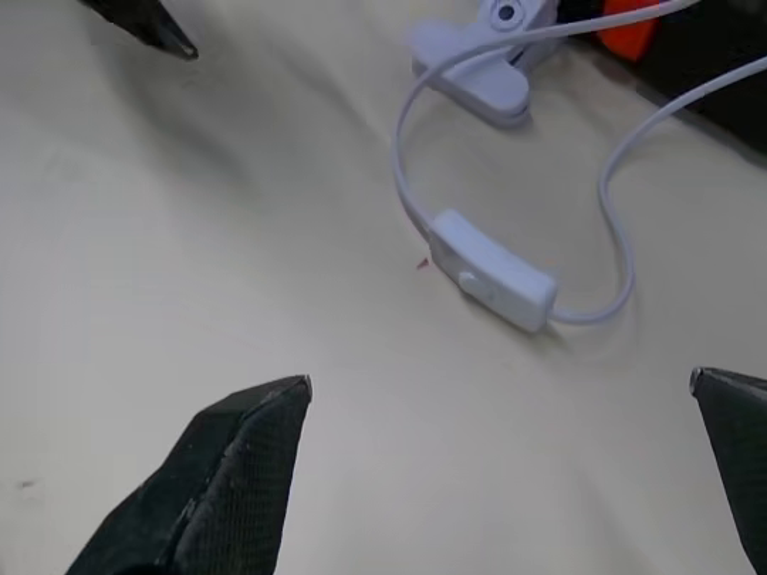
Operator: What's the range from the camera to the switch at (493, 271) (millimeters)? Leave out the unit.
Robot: 228
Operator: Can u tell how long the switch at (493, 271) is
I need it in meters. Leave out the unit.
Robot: 0.06
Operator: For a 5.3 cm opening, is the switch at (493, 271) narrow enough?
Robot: yes
